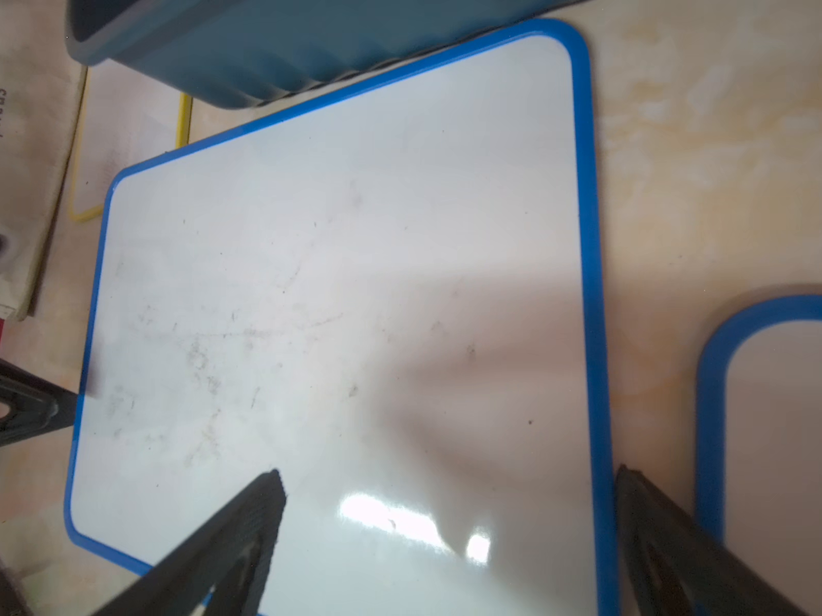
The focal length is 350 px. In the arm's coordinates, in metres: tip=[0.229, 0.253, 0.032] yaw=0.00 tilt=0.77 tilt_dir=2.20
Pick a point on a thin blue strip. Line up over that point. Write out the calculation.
Thin blue strip: at (552, 29)
Where the gripper would land: (480, 470)
Error right in the picture ~ 0.029 m
Error up in the picture ~ 0.142 m
Picture right, in the arm's axes = (cos(yaw), sin(yaw)) = (cos(0.00), sin(0.00)) = (1.000, 0.000)
Picture up, in the arm's axes = (-sin(yaw), cos(yaw)) = (0.000, 1.000)
Move = error right * picture right + error up * picture up = 0.029 * (1.000, 0.000) + 0.142 * (0.000, 1.000) = (0.029, 0.142) m
Goal = tip + move = (0.229, 0.253) + (0.029, 0.142) = (0.258, 0.395) m
Distance to move = sqrt(0.029**2 + 0.142**2) = 0.145 m
Already lined up (within 0.02 m)? 0.145 >= 0.02, so no
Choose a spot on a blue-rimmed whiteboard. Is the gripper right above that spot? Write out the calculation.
Blue-rimmed whiteboard: at (346, 324)
Where the gripper would land: (480, 470)
Error right in the picture ~ -0.061 m
Error up in the picture ~ 0.048 m
Picture right, in the arm's axes = (cos(yaw), sin(yaw)) = (cos(0.00), sin(0.00)) = (1.000, 0.000)
Picture up, in the arm's axes = (-sin(yaw), cos(yaw)) = (0.000, 1.000)
Move = error right * picture right + error up * picture up = -0.061 * (1.000, 0.000) + 0.048 * (0.000, 1.000) = (-0.061, 0.048) m
Goal = tip + move = (0.229, 0.253) + (-0.061, 0.048) = (0.168, 0.301) m
Distance to move = sqrt((-0.061)**2 + 0.048**2) = 0.078 m
Lined up (within 0.02 m)? 0.078 >= 0.02, so no
